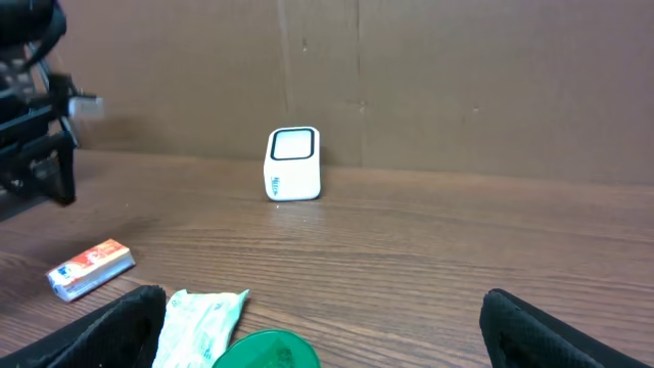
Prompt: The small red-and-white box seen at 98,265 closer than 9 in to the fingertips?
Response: No.

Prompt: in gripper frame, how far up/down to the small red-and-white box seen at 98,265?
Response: 6.8 in down.

